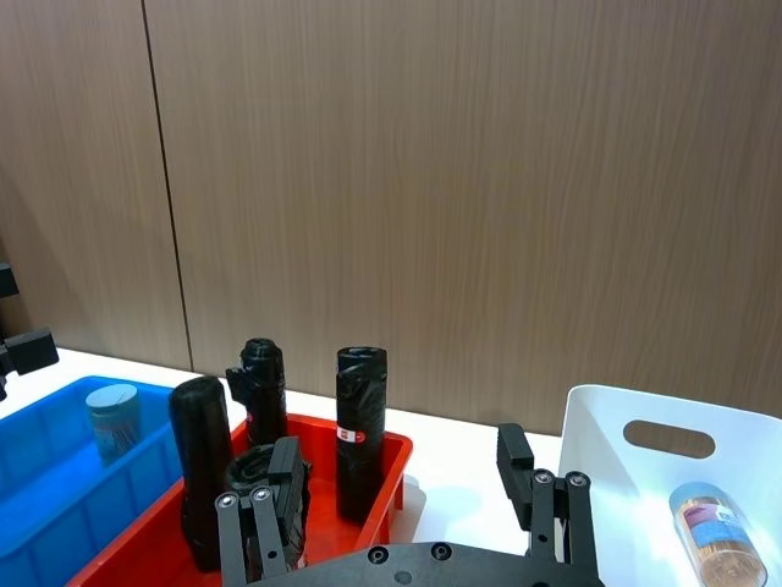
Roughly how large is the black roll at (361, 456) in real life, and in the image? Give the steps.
Physical size ≈ 16.7 cm
Edges: (361, 347), (361, 522)
Apparent size = 522 - 347 = 175 px
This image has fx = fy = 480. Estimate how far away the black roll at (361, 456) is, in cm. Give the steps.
Distance from the camera = focal length × physical size / apparent size = 480 × 16.7 / 175 = 45.8 cm
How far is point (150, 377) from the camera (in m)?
0.730
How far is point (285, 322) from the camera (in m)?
0.668
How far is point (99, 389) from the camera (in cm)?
52.3
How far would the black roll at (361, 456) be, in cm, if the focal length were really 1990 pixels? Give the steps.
Distance from the camera = focal length × physical size / apparent size = 1990 × 16.7 / 175 = 189.9 cm
